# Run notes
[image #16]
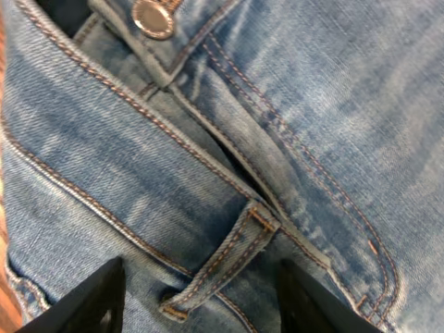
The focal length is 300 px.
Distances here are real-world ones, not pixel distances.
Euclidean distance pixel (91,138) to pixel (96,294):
4.2 centimetres
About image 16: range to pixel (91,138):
8.5 centimetres
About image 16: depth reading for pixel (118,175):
8.8 centimetres
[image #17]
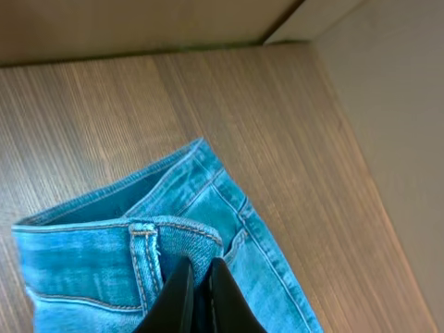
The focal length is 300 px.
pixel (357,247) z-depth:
41.3 centimetres
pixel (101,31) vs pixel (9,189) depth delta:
4.3 centimetres
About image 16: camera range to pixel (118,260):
8.9 centimetres
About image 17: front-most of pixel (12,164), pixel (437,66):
pixel (12,164)
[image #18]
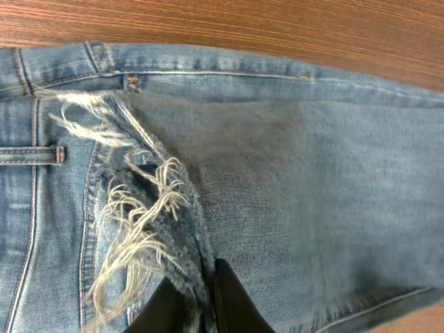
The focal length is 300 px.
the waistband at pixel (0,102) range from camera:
18.9 centimetres
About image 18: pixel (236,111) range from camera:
24.0 centimetres
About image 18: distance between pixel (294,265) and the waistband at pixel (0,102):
26.5 centimetres
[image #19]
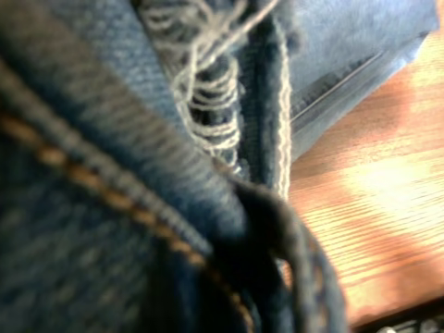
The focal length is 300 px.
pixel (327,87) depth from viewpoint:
30.9 centimetres
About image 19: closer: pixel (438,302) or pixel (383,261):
pixel (383,261)
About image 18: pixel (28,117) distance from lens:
19.4 centimetres
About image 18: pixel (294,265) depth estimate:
27.7 centimetres
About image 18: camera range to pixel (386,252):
31.4 centimetres
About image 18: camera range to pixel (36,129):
19.6 centimetres
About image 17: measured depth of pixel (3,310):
20.6 centimetres
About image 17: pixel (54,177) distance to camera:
24.8 centimetres
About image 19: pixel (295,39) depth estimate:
26.6 centimetres
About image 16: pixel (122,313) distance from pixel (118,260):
1.8 centimetres
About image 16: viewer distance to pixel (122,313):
9.2 centimetres
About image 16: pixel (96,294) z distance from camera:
6.9 centimetres
